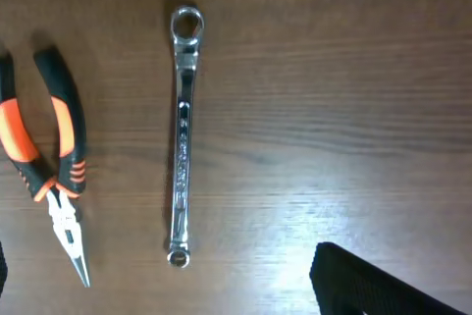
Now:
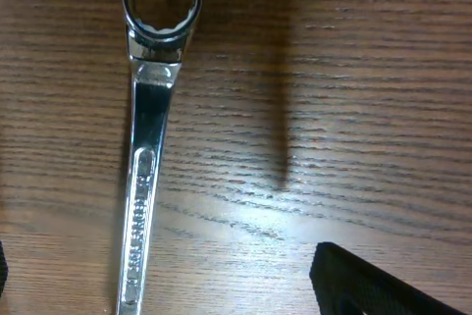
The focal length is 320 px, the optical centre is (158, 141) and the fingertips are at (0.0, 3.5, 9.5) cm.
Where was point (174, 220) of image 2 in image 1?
[204, 155]
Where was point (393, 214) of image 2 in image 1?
[342, 138]
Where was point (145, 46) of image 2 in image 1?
[181, 47]
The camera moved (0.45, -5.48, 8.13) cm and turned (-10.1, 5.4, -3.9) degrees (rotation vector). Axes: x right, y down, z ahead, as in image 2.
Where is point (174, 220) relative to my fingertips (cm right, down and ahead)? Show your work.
Match in image 1: (204, 155)
Lens distortion: small
With the camera's turn undone = (204, 155) rotated by (10.1, -5.4, 3.9) degrees = (175, 101)
Parallax in y = 101 - 220 = -119 px
Pixels from centre = 101 - 141 = -40 px
Depth = (focal length * move down - pixels from centre * move ahead) / parallax = (320 * (-5.48) - (-40) * 8.13) / (-119) = (-1753.6 - (-325.2)) / (-119) = -1428.4 / (-119) = 12.0 cm
Right of the camera = (x - centre x) * depth / focal length = (174 - 158) * 12.0 / 320 = 0.6 cm
Down from the camera = (y - centre y) * depth / focal length = (220 - 141) * 12.0 / 320 = 3.0 cm
From the fingertips = (right, down, depth) - fingertips = (0.6, 3.0, 12.0) - (0.0, 3.5, 9.5) = (0.6, -0.5, 2.5) cm
Would closing now pinch that exact spot? no
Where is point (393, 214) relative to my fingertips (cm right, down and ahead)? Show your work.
Match in image 1: (342, 138)
Lens distortion: small
With the camera's turn undone = (342, 138) rotated by (10.1, -5.4, 3.9) degrees = (308, 94)
Parallax in y = 94 - 214 = -120 px
Pixels from centre = 94 - 141 = -47 px
Depth = (focal length * move down - pixels from centre * move ahead) / parallax = (320 * (-5.48) - (-47) * 8.13) / (-120) = (-1753.6 - (-382.11)) / (-120) = -1371.49 / (-120) = 11.4 cm
Right of the camera: about 8.5 cm
Down from the camera: about 2.7 cm
From the fingertips = (right, down, depth) - fingertips = (8.5, 2.7, 11.4) - (0.0, 3.5, 9.5) = (8.5, -0.8, 1.9) cm
Would closing now pinch that exact spot? no
